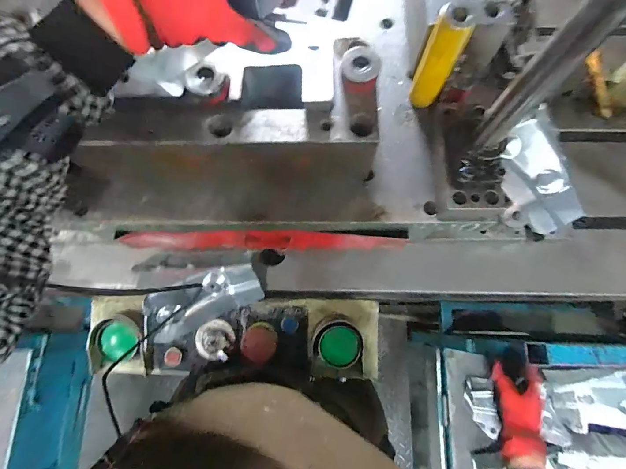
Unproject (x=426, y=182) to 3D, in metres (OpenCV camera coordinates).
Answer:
(0.158, -0.073, 0.467)

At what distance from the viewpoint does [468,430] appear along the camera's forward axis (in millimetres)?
896

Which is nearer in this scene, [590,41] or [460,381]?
[590,41]

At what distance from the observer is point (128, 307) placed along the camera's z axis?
1.888ft

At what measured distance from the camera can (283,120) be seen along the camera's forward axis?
1.243 feet

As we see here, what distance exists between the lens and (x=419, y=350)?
1228 millimetres

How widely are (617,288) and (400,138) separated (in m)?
0.478

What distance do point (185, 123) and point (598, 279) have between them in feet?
2.314

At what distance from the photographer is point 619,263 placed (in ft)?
1.875

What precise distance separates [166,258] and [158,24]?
418mm

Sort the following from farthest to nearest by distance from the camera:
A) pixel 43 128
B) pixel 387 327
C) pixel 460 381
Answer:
pixel 387 327, pixel 460 381, pixel 43 128

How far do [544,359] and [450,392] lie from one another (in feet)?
1.337

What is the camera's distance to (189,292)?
0.558 meters

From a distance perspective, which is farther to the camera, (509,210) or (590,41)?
(509,210)

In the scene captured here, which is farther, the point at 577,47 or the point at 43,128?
the point at 577,47

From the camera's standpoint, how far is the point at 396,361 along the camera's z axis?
1.241 meters

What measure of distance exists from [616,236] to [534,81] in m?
0.426

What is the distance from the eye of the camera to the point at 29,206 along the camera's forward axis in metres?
0.255

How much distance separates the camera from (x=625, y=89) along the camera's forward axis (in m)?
0.571

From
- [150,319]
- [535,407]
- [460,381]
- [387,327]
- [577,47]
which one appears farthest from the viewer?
[387,327]

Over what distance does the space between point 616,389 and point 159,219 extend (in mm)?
1124

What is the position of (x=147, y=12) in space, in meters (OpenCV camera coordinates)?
(-0.114, -0.154, 0.232)

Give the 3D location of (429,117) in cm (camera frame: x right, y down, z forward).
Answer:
(16.6, -16.6, 47.7)
